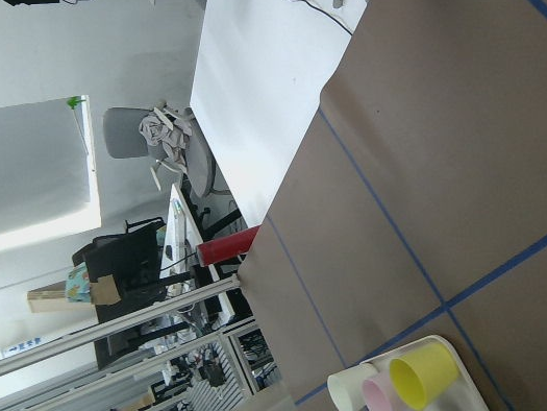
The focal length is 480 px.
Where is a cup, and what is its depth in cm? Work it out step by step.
Position in the image: (422, 373)
Edges: (396, 389), (453, 361)
Apparent size = √((453 - 396)² + (389 - 361)²) = 64 px
Physical size ≈ 9.4 cm
Depth = focal length × physical size / apparent size = 480 × 9.4 / 64 = 70.5 cm
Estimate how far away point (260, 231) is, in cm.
125.6
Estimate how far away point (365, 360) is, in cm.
94.0
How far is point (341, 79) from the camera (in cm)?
80.6
